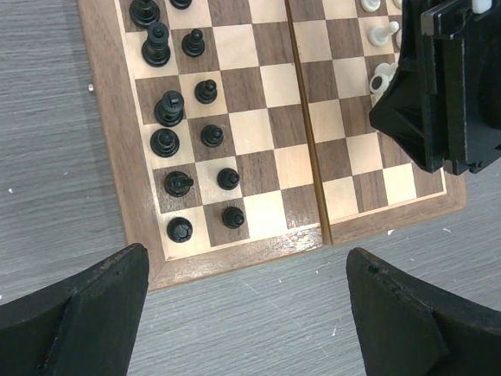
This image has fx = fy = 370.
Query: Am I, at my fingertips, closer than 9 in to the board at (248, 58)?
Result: yes
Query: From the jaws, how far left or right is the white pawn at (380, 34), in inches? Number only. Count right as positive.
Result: +4.1
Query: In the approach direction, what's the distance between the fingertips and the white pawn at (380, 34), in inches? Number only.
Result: 8.5
